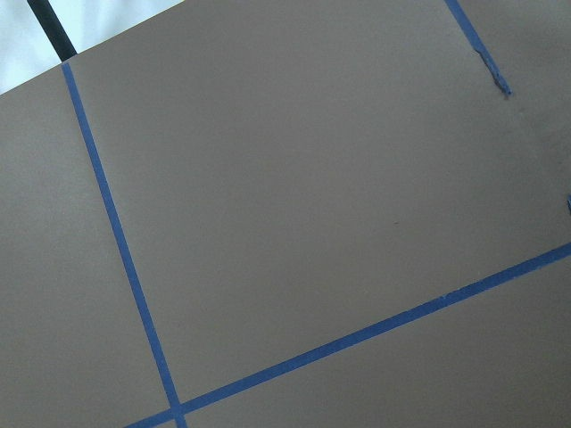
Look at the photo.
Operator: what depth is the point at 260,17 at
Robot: Roughly 444 millimeters.
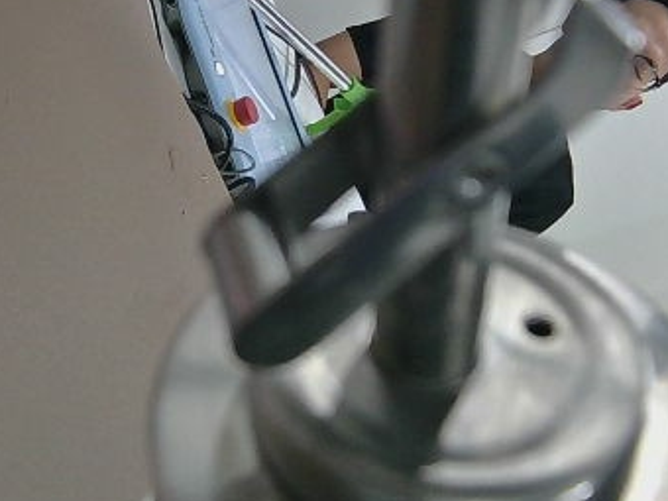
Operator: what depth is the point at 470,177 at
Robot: Roughly 134 millimeters.
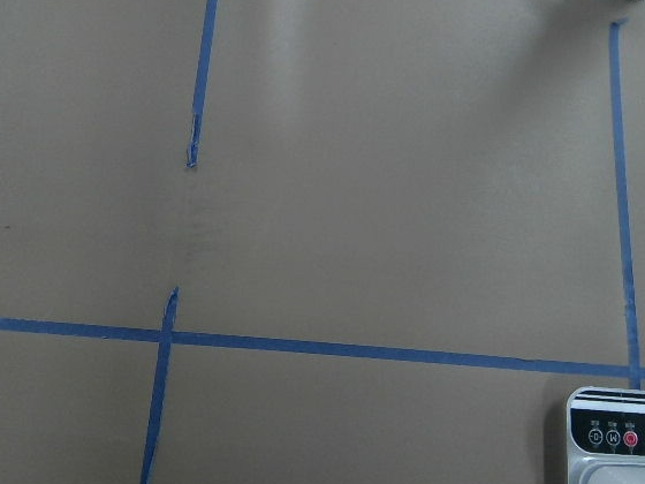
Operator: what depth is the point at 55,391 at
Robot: Roughly 427 millimeters.
